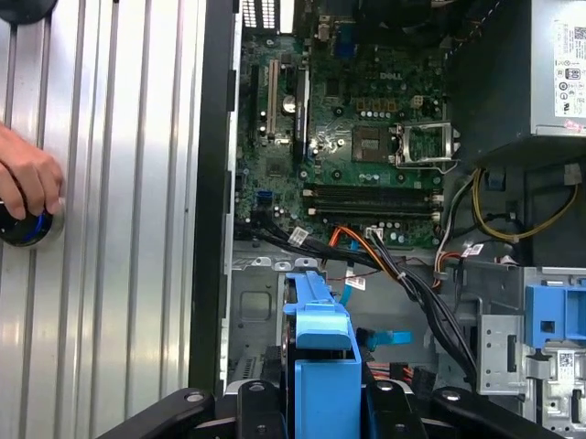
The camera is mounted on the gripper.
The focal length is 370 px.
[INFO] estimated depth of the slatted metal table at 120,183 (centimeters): 43.4
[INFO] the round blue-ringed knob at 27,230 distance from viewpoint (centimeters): 38.7
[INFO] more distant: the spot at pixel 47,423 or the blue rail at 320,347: spot at pixel 47,423
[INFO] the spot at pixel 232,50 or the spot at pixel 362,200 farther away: spot at pixel 362,200
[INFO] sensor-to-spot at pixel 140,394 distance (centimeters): 42.3
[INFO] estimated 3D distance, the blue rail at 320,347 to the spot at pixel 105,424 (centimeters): 42.8
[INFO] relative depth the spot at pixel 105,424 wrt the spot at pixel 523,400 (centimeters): 14.1
